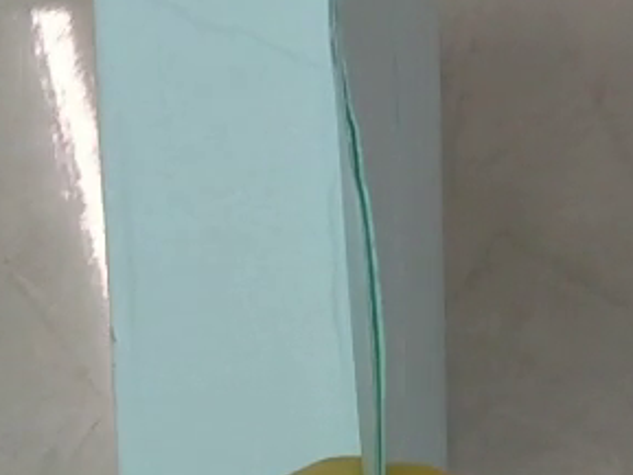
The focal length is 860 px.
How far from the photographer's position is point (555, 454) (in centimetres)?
25.4

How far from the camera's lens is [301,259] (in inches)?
4.41

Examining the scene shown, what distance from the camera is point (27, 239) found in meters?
0.280

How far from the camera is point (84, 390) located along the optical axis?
0.279 meters

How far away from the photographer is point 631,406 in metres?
0.249

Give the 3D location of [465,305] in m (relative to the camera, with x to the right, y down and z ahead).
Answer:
(0.044, 0.020, 0.256)

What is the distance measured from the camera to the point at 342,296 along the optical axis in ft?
0.365

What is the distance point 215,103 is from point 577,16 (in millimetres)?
167

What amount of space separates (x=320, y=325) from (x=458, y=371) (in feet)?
0.503

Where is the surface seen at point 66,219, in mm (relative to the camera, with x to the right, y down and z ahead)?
(-79, -6, 277)

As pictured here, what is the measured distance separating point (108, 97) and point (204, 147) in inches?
0.59

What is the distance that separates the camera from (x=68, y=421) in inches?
11.04

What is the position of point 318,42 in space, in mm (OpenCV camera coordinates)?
(0, -25, 107)

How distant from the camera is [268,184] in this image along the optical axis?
112mm

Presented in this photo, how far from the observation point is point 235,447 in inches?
4.63

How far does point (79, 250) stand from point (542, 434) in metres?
0.153

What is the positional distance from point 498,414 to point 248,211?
0.166 metres
